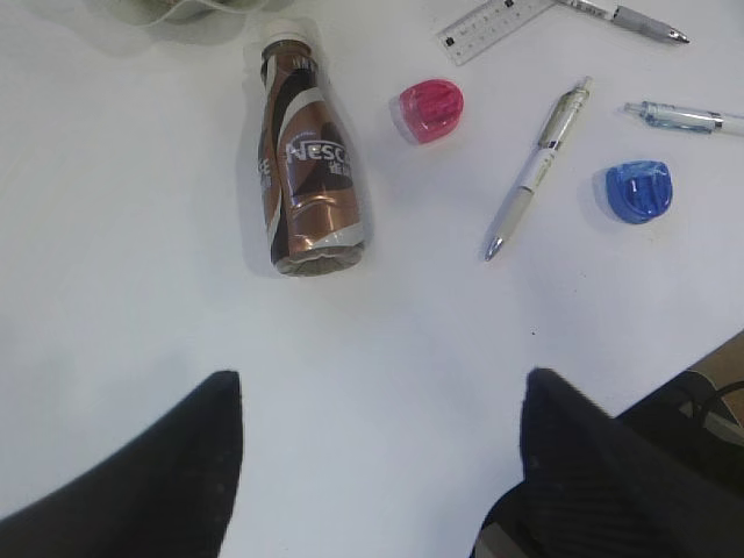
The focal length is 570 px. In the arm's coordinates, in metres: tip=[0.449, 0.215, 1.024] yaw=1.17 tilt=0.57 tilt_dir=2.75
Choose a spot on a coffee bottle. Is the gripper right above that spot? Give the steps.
Coffee bottle: pixel (310, 208)
Where the gripper would land: (378, 389)
Offset right in the image ≈ -0.040 m
Offset up in the image ≈ 0.102 m
Image right, in the arm's axes = (cos(yaw), sin(yaw)) = (cos(1.17), sin(1.17)) = (0.390, 0.921)
Image up, in the arm's axes = (-sin(yaw), cos(yaw)) = (-0.921, 0.390)
Move = offset right * image right + offset up * image up = -0.040 * (0.390, 0.921) + 0.102 * (-0.921, 0.390) = (-0.110, 0.003) m
Target = tip + move = (0.449, 0.215) + (-0.110, 0.003) = (0.339, 0.218) m
Distance to move = sqrt((-0.110)^2 + 0.003^2) = 0.110 m
Lined up (within 0.02 m)? 0.110 >= 0.02, so no
